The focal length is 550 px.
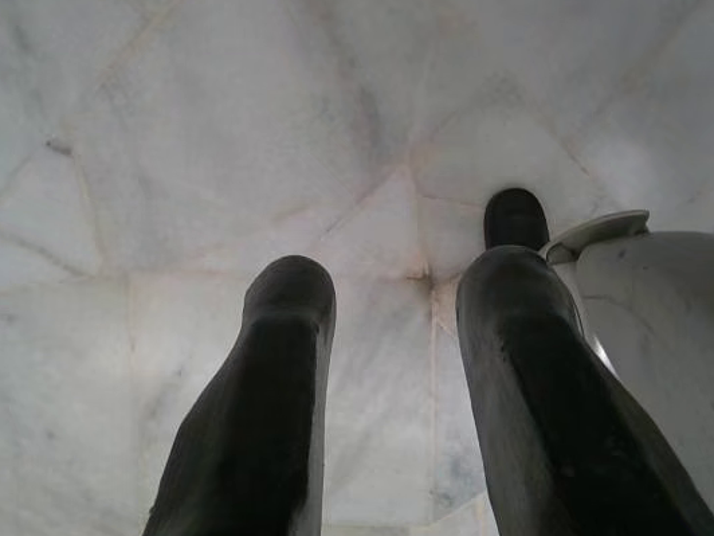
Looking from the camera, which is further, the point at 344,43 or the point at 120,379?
the point at 120,379

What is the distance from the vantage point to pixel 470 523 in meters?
0.66

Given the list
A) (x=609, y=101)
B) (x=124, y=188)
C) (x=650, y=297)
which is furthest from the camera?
(x=124, y=188)

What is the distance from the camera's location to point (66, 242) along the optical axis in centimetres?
63.9

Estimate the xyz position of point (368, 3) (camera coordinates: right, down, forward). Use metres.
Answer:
(0.012, -0.280, 0.570)

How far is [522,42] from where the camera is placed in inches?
22.22

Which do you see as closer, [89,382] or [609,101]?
[609,101]

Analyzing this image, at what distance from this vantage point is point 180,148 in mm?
611

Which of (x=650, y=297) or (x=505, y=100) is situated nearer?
(x=650, y=297)

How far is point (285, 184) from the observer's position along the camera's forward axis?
23.97 inches

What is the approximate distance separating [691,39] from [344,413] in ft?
1.81

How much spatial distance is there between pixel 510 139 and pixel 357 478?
43.2 centimetres

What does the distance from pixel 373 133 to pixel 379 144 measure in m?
0.01

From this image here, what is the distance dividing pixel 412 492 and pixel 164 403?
31.9 centimetres

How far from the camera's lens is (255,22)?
0.58 m

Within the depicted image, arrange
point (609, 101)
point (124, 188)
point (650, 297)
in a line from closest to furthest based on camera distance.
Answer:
point (650, 297) < point (609, 101) < point (124, 188)

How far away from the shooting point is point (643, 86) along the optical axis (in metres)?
0.56

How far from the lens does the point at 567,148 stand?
1.899 ft

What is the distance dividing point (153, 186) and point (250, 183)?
113mm

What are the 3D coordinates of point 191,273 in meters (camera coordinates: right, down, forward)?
(-0.193, 0.006, 0.634)

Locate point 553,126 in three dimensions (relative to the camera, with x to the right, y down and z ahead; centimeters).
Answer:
(21.0, -15.1, 57.6)

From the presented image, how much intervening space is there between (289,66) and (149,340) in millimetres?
358

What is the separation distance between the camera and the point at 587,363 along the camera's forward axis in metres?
0.07
